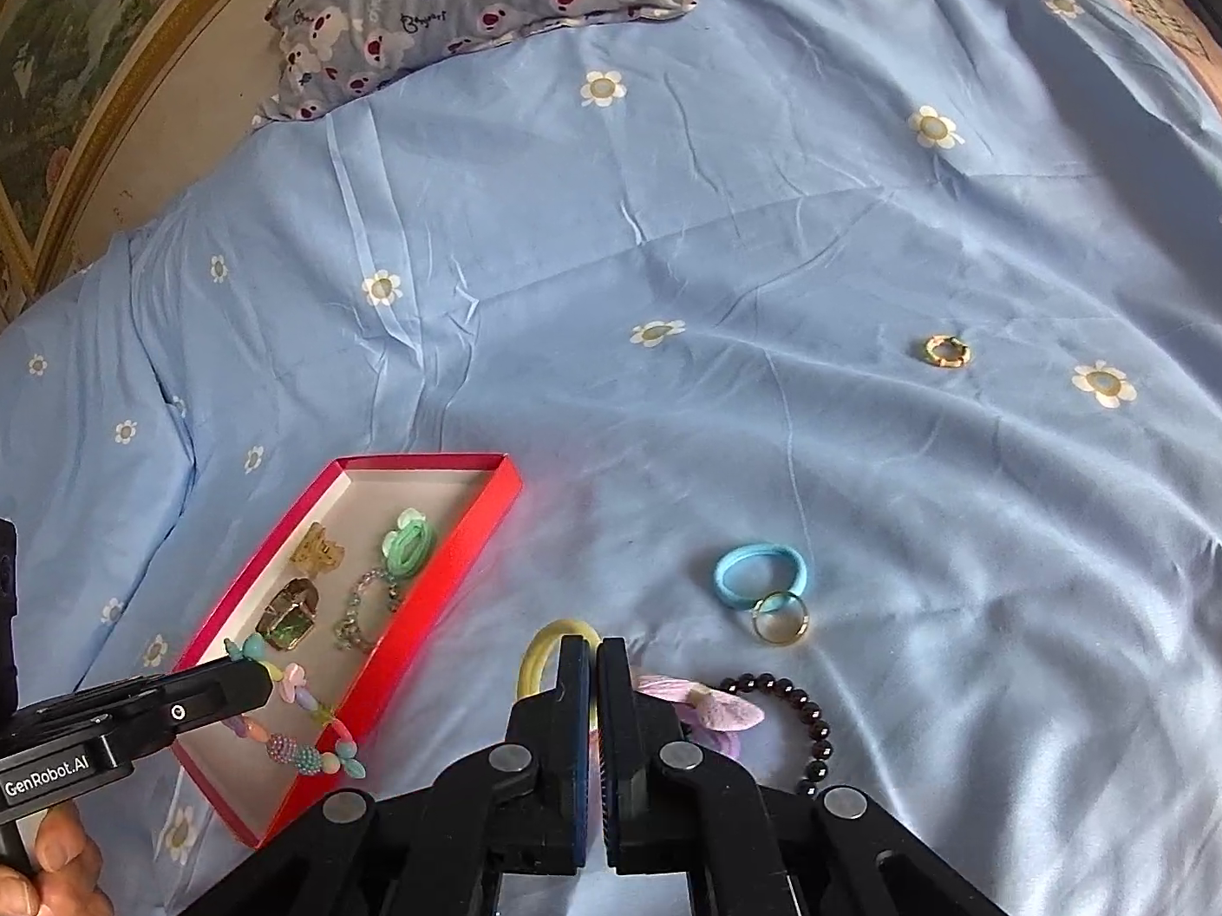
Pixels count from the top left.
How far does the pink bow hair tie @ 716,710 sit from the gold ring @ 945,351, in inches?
10.2 inches.
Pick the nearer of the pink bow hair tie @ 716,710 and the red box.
The pink bow hair tie.
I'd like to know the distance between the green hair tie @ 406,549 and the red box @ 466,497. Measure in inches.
2.2 inches.
